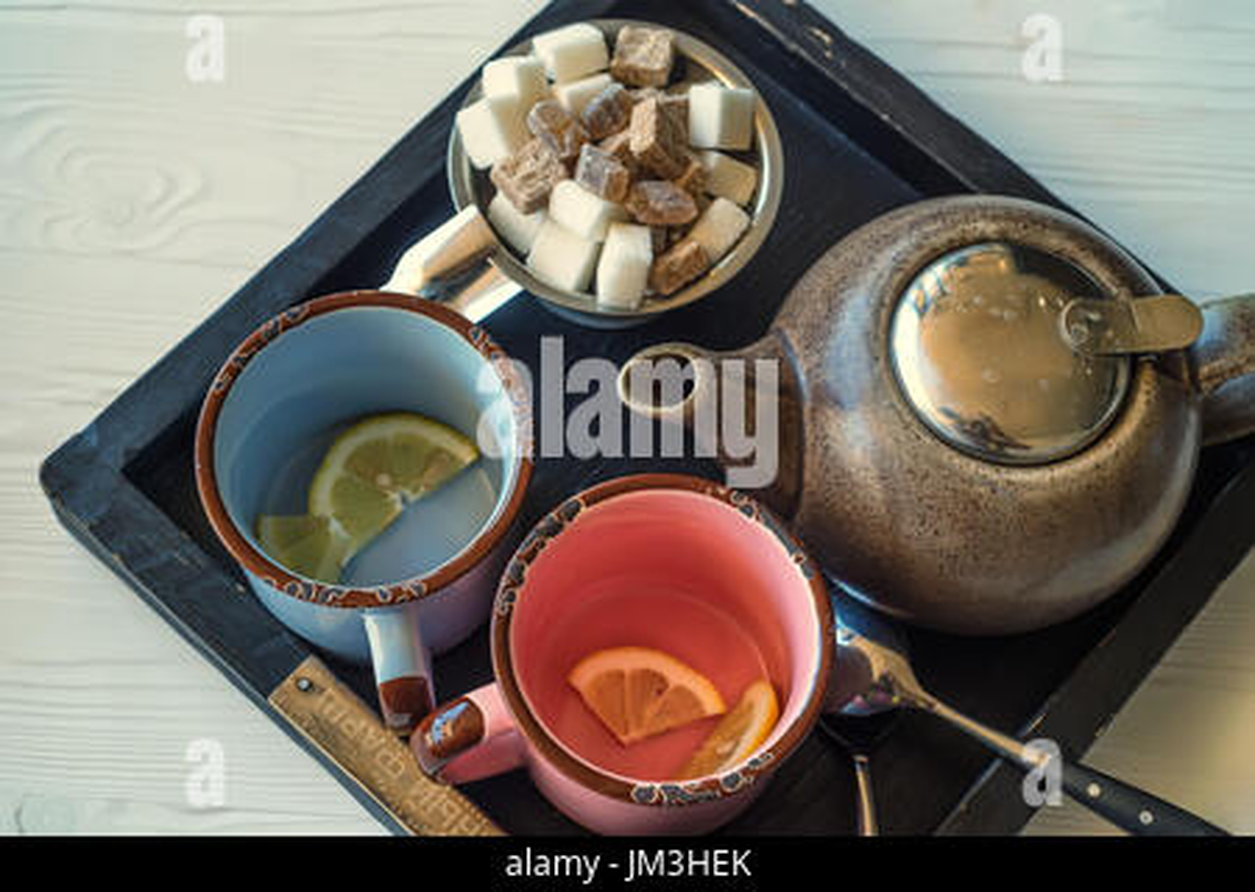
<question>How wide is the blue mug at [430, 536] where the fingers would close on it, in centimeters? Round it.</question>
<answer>About 9 cm</answer>
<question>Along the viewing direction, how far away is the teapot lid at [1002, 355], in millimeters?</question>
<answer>About 464 mm</answer>
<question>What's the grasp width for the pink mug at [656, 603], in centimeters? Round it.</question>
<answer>About 9 cm</answer>
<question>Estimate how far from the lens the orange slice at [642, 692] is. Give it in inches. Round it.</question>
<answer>About 20 in</answer>
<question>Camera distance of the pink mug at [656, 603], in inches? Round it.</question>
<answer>About 20 in</answer>
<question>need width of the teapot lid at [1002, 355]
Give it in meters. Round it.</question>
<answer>About 0.06 m</answer>
